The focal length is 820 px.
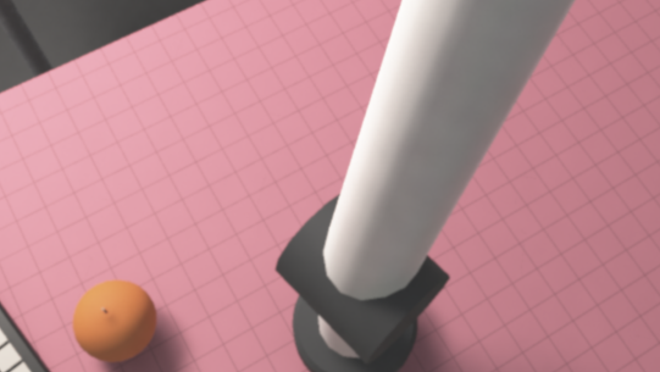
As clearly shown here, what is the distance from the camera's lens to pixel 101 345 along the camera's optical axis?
60.9 cm

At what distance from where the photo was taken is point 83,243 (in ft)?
2.253

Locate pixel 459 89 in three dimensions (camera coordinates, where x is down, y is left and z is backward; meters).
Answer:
(-0.035, -0.047, -0.292)

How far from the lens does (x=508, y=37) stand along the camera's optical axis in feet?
0.874

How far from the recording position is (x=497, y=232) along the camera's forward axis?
27.23 inches

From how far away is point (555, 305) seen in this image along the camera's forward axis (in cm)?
66.9

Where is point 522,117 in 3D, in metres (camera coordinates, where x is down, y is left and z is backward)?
(-0.062, -0.174, -0.732)

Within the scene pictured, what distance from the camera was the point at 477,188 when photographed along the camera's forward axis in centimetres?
70.6

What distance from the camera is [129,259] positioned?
682 mm

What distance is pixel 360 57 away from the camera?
75.3 cm

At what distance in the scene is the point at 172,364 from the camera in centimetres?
65.1

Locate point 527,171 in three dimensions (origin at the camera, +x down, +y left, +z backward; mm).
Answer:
(-13, -173, -712)
